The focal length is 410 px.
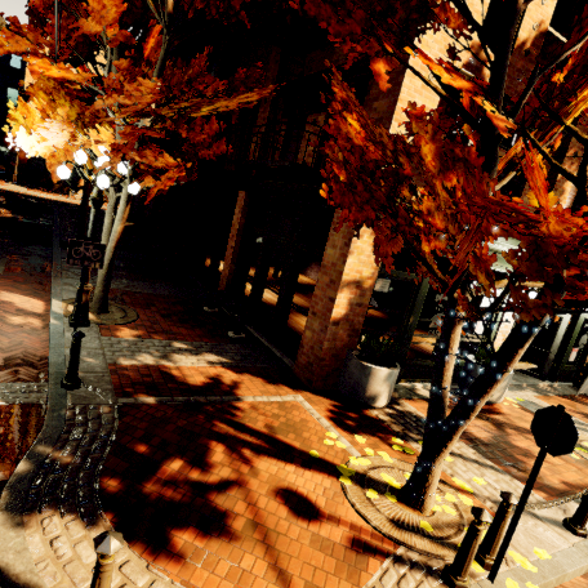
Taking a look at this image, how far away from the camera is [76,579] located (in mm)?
3343

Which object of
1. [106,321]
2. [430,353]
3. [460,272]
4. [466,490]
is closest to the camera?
[460,272]

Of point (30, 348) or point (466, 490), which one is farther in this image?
point (30, 348)

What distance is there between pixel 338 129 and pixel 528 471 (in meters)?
6.45

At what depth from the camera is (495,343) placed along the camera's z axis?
35.6 feet

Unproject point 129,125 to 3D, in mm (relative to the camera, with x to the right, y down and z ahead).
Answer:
(-2686, -2735, 6568)

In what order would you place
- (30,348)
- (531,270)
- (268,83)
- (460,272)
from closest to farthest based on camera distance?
(531,270), (460,272), (30,348), (268,83)

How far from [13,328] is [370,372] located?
6.88 metres

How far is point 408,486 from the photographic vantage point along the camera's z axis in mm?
5465

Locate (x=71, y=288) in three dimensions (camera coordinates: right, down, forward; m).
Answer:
(-5.86, -0.15, 10.53)

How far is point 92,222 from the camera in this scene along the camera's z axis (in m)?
7.87

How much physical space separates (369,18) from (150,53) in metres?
5.65

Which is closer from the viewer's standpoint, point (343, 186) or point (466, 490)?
point (343, 186)

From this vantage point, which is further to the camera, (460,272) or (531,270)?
(460,272)

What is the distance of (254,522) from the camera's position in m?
4.49

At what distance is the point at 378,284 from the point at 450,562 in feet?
16.8

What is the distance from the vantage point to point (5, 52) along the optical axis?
25.8 feet

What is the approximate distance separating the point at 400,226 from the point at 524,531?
4313mm

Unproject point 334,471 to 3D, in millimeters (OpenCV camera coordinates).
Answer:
(541, 2431, 5695)

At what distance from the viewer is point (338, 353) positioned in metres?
8.26

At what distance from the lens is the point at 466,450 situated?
7316 mm

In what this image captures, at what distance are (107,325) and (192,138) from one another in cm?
447

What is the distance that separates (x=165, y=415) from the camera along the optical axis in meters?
5.92
